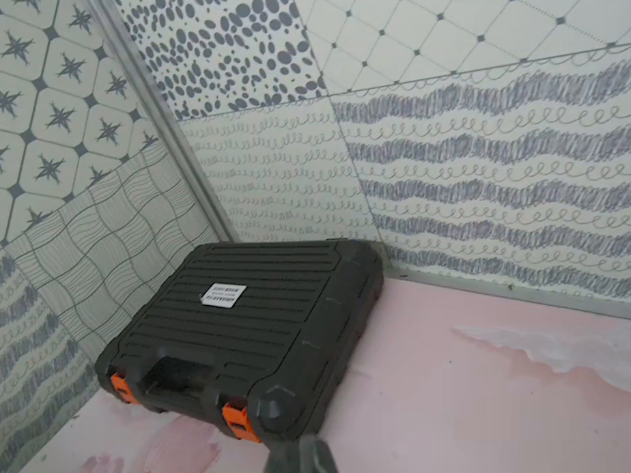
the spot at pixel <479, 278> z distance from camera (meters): 0.637
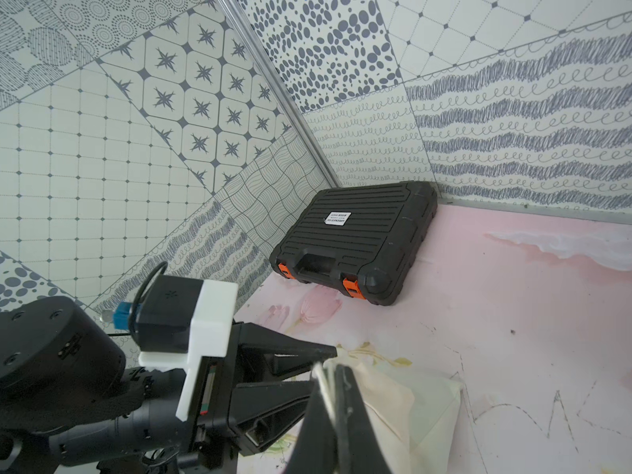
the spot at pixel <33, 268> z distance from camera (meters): 0.568
